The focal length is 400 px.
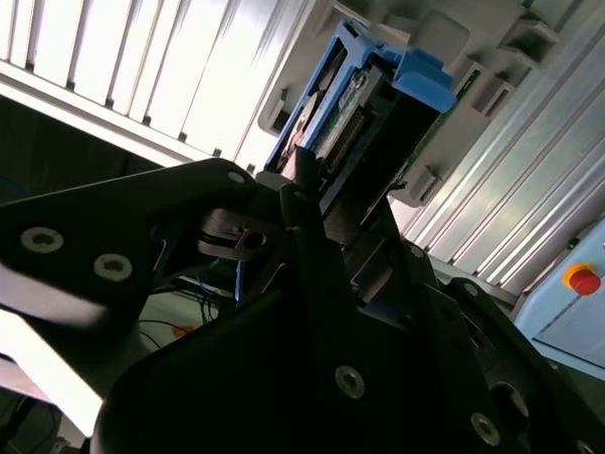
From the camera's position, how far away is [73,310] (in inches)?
2.58

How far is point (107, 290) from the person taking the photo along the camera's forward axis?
6.7 centimetres

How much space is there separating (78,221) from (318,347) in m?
0.051

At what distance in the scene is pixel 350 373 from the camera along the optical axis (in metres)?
0.070

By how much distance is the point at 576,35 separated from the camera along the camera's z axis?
14.39 inches

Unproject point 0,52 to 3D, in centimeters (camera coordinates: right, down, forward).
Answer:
(-29.4, -17.0, 38.2)

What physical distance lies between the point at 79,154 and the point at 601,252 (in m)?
1.417

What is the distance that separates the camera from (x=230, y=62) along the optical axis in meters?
0.383

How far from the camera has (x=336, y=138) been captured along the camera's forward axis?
0.469ft

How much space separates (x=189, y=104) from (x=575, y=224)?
46.5 centimetres

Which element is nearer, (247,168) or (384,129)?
(384,129)

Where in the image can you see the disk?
(348,110)

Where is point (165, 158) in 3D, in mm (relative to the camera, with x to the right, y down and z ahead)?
(-151, -76, 436)

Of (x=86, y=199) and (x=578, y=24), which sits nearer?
(x=86, y=199)

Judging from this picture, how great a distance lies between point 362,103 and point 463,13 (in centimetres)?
29.3

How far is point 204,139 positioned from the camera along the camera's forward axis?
0.425 m

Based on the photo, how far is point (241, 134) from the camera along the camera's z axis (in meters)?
0.421

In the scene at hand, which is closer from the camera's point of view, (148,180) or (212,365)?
(212,365)
